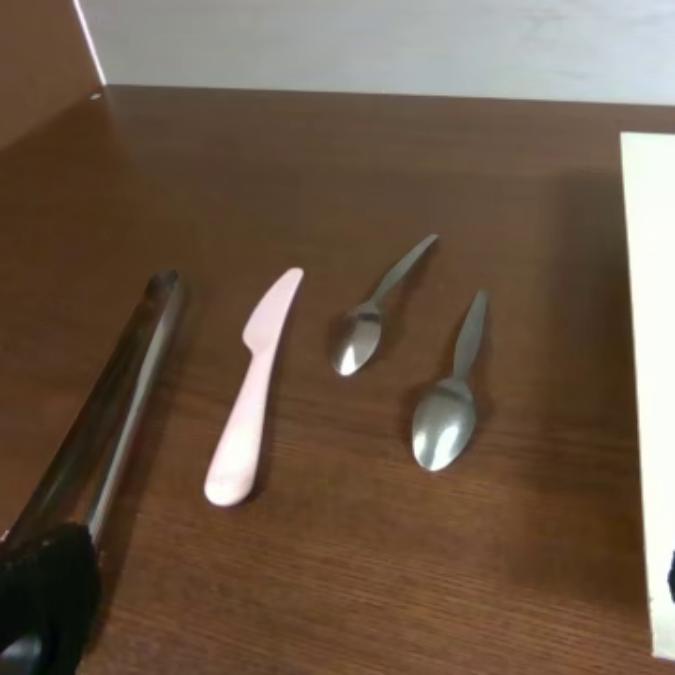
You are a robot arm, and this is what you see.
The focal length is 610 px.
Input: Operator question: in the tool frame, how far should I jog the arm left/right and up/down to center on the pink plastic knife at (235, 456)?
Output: It's 7.0 cm left and 9.8 cm down.
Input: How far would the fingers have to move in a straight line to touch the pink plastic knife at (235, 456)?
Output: 19.6 cm, roughly.
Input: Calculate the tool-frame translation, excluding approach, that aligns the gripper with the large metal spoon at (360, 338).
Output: The gripper should go 1.5 cm left and 7.0 cm down.
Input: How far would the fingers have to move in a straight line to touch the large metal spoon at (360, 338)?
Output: 23.1 cm, roughly.
